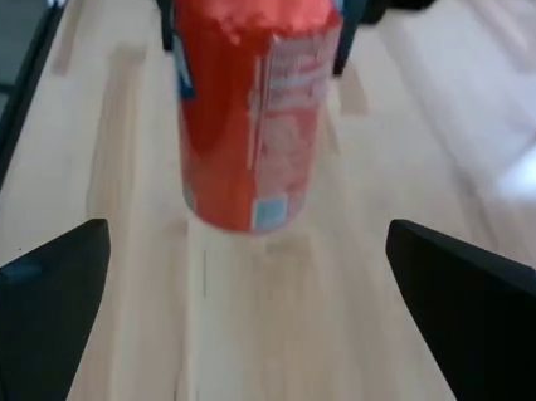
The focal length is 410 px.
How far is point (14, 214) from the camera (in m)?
0.295
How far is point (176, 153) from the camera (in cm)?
34.3
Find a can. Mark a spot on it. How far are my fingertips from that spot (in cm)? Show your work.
Where the fingertips would meet: at (260, 240), depth: about 10.9 cm
Can: at (257, 99), depth: about 15.0 cm
Forward = object depth - fingertip depth = 15.0 - 10.9 = 4.1 cm
Right of the fingertips: about 0.3 cm
Down from the fingertips: about -4.5 cm
Total distance = sqrt(forward^2 + right^2 + down^2) = sqrt(4.1^2 + 0.3^2 + (-4.5)^2) = 6.1 cm
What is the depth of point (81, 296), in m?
0.088
